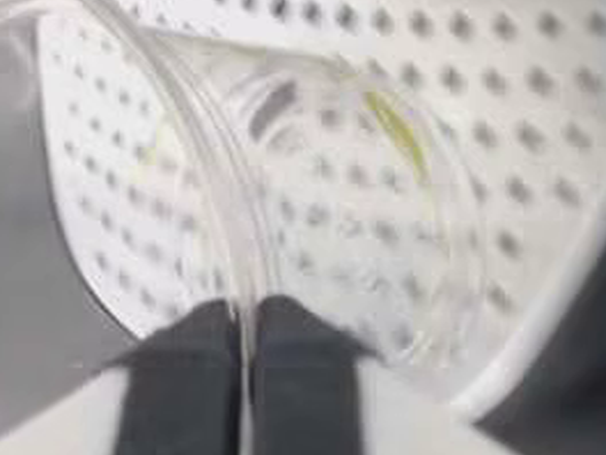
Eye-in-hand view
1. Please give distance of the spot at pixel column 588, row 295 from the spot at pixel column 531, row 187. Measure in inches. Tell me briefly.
Approximately 0.8 inches.
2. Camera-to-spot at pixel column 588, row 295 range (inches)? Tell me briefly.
Its depth is about 9.1 inches.
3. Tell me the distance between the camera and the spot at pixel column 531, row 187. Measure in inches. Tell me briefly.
Maybe 9.4 inches.
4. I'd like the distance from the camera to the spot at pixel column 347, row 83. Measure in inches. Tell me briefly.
About 10.2 inches from the camera.
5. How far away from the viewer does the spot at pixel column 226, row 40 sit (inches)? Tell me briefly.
I'd estimate 11.3 inches.
